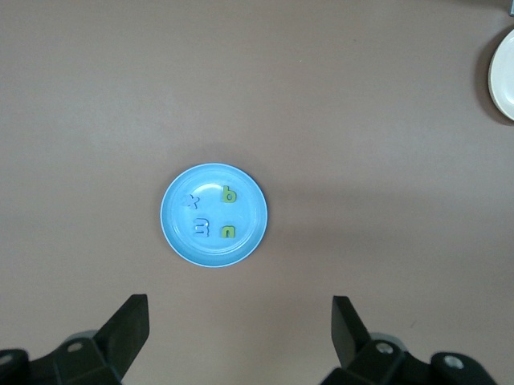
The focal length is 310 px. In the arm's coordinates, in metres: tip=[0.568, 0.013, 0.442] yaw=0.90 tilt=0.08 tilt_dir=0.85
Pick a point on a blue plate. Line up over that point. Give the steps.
Blue plate: at (213, 208)
Spot straight below the gripper: (237, 207)
Error right in the image ≈ -0.046 m
Error up in the image ≈ -0.001 m
Image right, in the arm's axes = (cos(yaw), sin(yaw)) = (cos(0.90), sin(0.90)) = (0.622, 0.783)
Image up, in the arm's axes = (-sin(yaw), cos(yaw)) = (-0.783, 0.622)
Move = error right × image right + error up × image up = -0.046 × (0.622, 0.783) + (-0.001) × (-0.783, 0.622) = (-0.028, -0.037) m
New position = tip + move = (0.568, 0.013) + (-0.028, -0.037) = (0.540, -0.024) m
Distance to move = √((-0.028)² + (-0.037)²) = 0.046 m
Already lined up (within 0.02 m)? 0.046 ≥ 0.02, so no
